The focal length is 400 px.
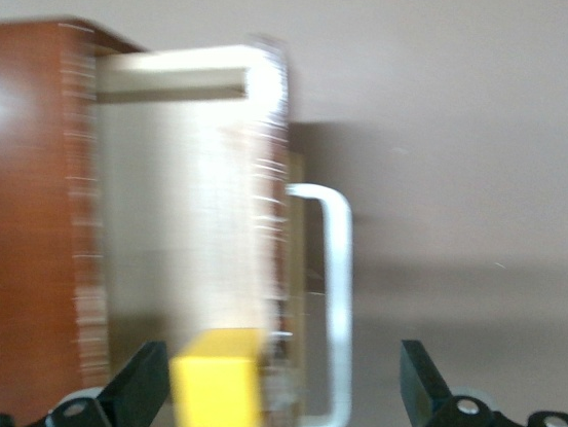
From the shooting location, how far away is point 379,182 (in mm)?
379

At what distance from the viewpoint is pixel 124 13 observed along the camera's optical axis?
415 millimetres

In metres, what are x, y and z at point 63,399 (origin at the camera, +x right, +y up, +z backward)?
(-0.125, -0.105, -0.229)

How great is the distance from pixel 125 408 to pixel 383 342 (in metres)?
0.318

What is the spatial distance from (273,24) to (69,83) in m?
0.234

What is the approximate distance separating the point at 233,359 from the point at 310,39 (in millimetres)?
295

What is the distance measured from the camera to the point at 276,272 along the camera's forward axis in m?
0.220

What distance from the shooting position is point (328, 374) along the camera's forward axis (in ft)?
1.348

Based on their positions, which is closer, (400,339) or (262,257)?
(262,257)

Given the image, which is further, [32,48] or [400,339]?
[400,339]

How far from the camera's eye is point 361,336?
399 millimetres

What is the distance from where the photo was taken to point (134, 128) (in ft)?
0.883

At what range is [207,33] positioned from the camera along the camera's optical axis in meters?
0.399

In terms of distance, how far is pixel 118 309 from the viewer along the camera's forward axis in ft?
0.875

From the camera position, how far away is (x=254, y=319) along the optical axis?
0.282 m

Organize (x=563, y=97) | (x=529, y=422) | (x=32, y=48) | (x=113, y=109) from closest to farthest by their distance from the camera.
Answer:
1. (x=529, y=422)
2. (x=32, y=48)
3. (x=113, y=109)
4. (x=563, y=97)

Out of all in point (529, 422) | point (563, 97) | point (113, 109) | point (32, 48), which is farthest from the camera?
point (563, 97)

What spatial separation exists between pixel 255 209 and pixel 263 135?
0.074m

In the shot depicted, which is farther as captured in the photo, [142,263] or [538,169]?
[538,169]

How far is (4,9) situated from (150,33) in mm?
177

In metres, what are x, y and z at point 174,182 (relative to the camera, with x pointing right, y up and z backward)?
(-0.075, 0.021, -0.274)

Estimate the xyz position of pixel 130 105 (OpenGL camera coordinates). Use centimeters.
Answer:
(-10.2, 7.2, -26.8)

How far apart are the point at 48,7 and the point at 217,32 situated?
0.640 feet
